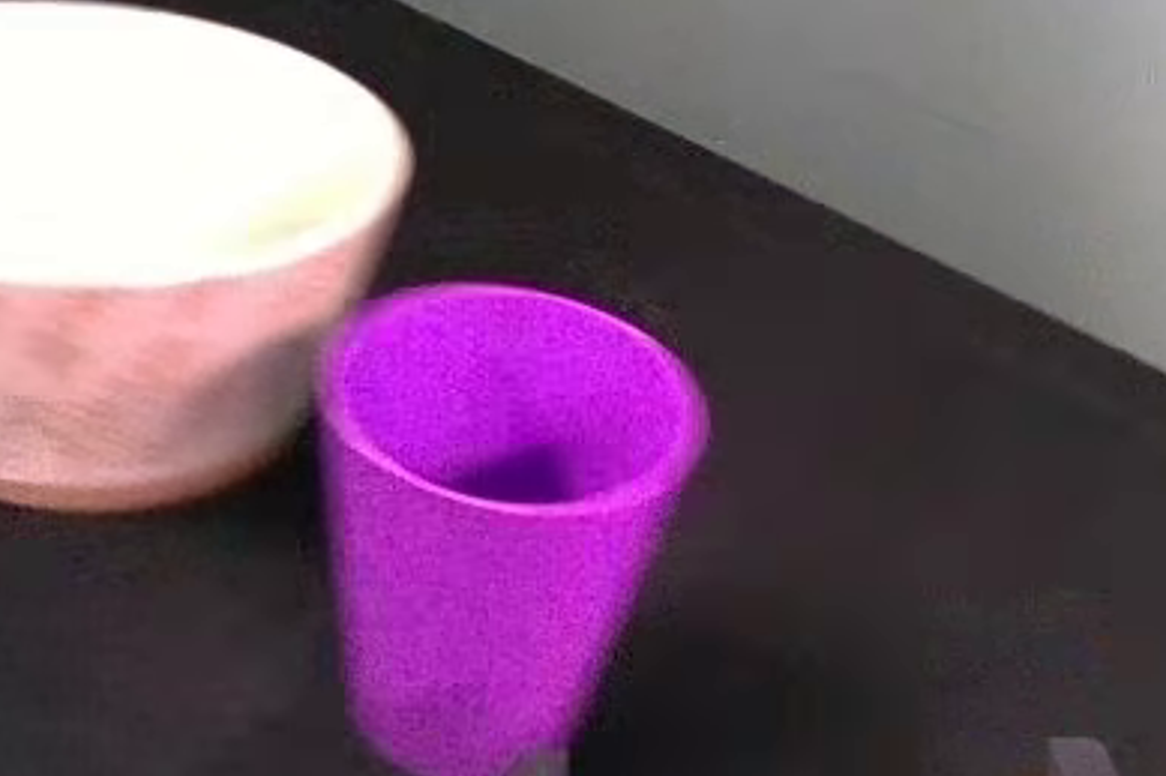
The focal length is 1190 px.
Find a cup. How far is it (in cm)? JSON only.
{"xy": [511, 435], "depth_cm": 24.4}
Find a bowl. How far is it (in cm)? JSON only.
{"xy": [79, 229], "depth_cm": 31.9}
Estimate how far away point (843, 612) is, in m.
0.31
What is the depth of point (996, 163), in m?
0.76
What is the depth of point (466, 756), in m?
0.23
